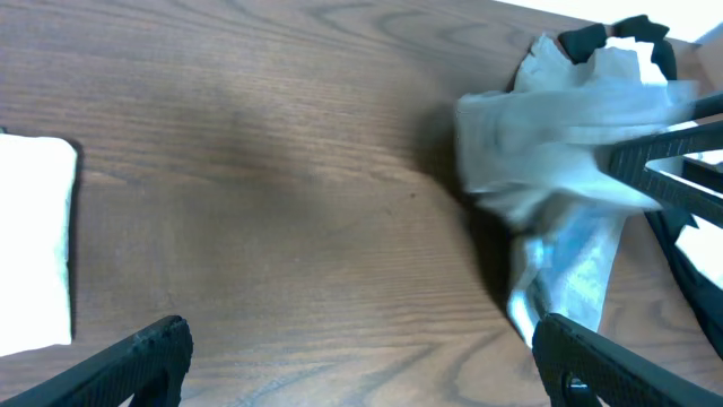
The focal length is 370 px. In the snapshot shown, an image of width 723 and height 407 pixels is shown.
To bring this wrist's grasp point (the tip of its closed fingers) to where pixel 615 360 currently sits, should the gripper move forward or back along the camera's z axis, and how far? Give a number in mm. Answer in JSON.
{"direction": "back", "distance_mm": 28}

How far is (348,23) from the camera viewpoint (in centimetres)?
49.9

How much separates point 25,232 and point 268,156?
8.05 inches

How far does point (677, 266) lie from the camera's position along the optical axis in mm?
521

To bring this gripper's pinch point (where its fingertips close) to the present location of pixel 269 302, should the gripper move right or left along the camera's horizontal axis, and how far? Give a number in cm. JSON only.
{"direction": "left", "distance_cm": 8.5}

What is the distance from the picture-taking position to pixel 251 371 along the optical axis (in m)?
0.309

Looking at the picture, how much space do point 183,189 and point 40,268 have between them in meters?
0.121

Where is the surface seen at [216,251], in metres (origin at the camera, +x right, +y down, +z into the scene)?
(-0.135, 0.044, 0.335)

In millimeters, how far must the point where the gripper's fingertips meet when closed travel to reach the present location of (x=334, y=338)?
263

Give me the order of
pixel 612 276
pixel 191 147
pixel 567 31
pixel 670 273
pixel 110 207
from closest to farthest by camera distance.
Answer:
pixel 110 207, pixel 191 147, pixel 612 276, pixel 670 273, pixel 567 31

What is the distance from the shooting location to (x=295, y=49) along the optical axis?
0.453 m

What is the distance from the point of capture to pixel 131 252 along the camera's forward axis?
312 millimetres

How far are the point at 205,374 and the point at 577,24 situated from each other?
2.716ft

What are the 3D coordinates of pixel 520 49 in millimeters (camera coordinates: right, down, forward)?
(259, -257, 607)

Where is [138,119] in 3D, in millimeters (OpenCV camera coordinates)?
(-222, -83, 357)

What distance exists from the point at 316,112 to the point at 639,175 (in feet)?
1.068

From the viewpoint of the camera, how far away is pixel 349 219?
1.281ft

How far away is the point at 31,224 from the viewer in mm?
276

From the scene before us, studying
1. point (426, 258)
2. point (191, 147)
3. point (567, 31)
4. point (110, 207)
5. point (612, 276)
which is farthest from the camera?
point (567, 31)

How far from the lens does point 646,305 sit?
0.486 m

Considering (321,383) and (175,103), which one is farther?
(175,103)

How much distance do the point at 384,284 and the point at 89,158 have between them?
0.984ft

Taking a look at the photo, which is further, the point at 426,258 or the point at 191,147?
the point at 426,258

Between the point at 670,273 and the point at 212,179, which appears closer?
the point at 212,179

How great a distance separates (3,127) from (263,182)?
0.733 ft

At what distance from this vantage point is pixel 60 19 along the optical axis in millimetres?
369

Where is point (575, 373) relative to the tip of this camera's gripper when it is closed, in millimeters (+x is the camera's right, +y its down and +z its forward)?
(47, 3, -17)
